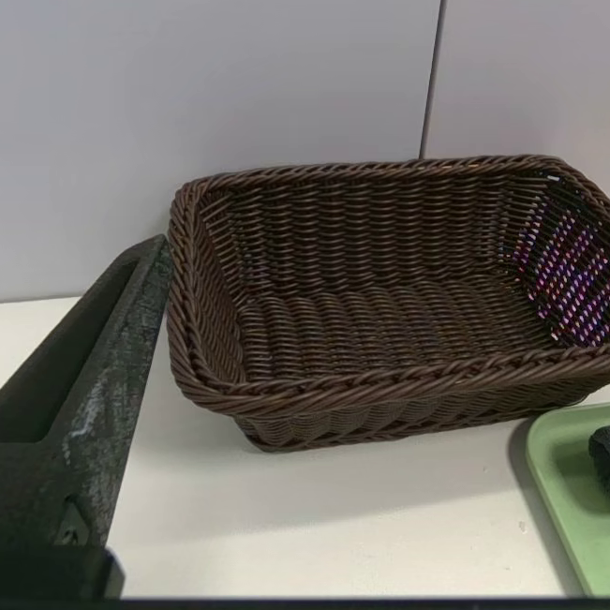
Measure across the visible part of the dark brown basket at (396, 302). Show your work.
Real span ~ 18.9 cm
Edges: (396, 163), (415, 433)
Apparent span = sqrt((415 - 396)**2 + (433 - 163)**2) = 271 px
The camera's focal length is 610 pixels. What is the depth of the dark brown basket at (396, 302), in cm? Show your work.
Depth = focal length * real span / apparent span = 610 * 18.9 / 271 = 42.5 cm
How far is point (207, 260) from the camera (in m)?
0.404
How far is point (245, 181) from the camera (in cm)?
41.8
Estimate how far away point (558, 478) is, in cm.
36.8
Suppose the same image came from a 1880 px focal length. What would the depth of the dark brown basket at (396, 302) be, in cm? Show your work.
Depth = focal length * real span / apparent span = 1880 * 18.9 / 271 = 131.1 cm
